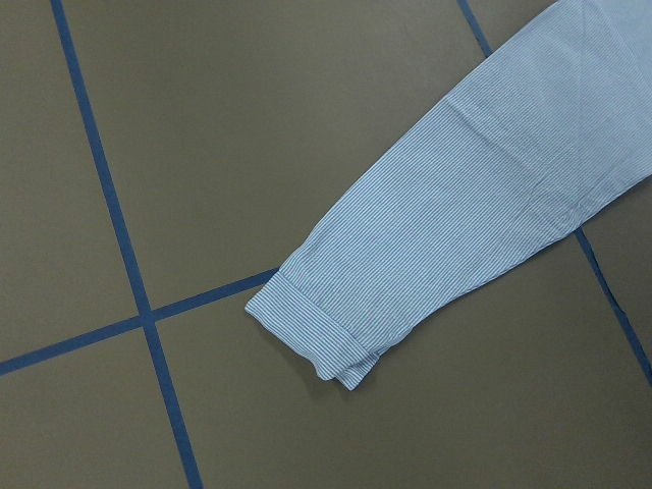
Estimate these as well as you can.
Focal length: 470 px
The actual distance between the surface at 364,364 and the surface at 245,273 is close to 129 mm.
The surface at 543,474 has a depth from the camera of 395 mm.
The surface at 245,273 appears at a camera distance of 415 mm.
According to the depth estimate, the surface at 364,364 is 403 mm from the camera.
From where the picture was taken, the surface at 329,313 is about 404 mm away.
